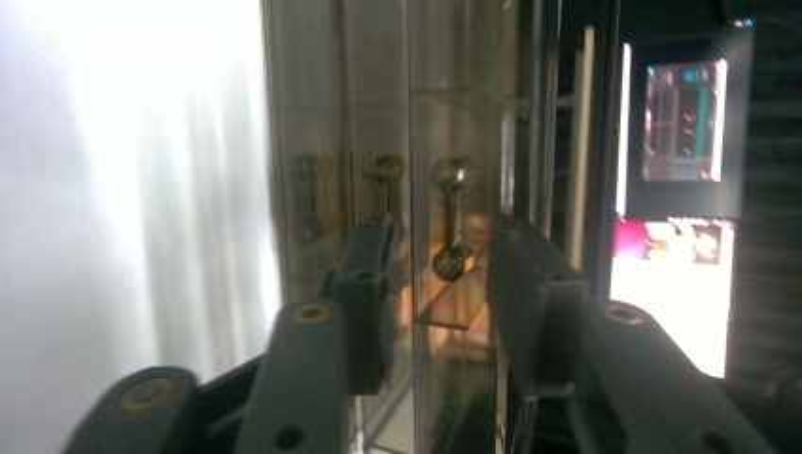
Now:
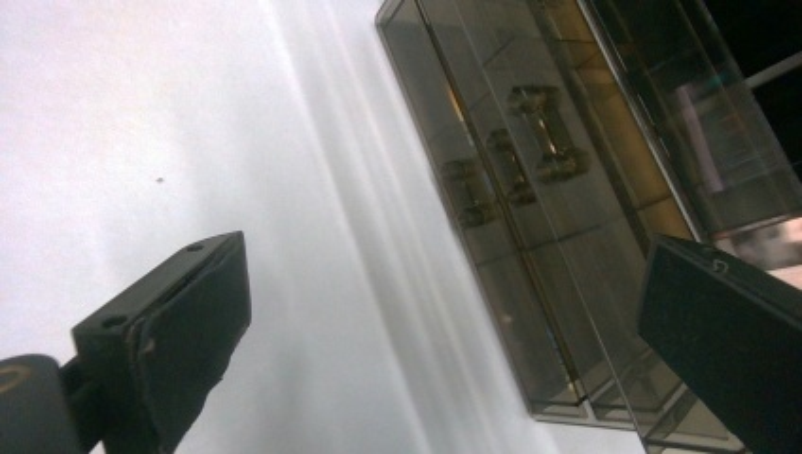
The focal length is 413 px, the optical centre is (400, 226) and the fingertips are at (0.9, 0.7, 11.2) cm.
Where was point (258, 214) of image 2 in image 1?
out of view
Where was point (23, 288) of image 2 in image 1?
out of view
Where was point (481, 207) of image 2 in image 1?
[319, 219]
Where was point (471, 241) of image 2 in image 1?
[293, 251]
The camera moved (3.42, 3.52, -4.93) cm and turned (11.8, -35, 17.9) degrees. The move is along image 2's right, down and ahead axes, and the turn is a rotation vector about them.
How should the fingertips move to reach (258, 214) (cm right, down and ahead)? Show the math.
Same point in image 1: out of view, so can't triangulate
Depth ~ 17.1 cm
Right of the camera = (x - centre x) * depth / focal length = (258 - 400) * 17.1 / 413 = -5.9 cm
Down from the camera = (y - centre y) * depth / focal length = (214 - 226) * 17.1 / 413 = -0.5 cm
From the fingertips = (right, down, depth) - fingertips = (-5.9, -0.5, 17.1) - (0.9, 0.7, 11.2) = (-6.8, -1.2, 5.9) cm
Is that point where the fingertips would close? no
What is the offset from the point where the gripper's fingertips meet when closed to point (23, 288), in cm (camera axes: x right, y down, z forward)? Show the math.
Same point in image 1: out of view, so can't triangulate
Depth ~ 12.8 cm
Right of the camera = (x - centre x) * depth / focal length = (23 - 400) * 12.8 / 413 = -11.7 cm
Down from the camera = (y - centre y) * depth / focal length = (288 - 226) * 12.8 / 413 = 1.9 cm
From the fingertips = (right, down, depth) - fingertips = (-11.7, 1.9, 12.8) - (0.9, 0.7, 11.2) = (-12.6, 1.2, 1.6) cm
Is that point where the fingertips would close? no
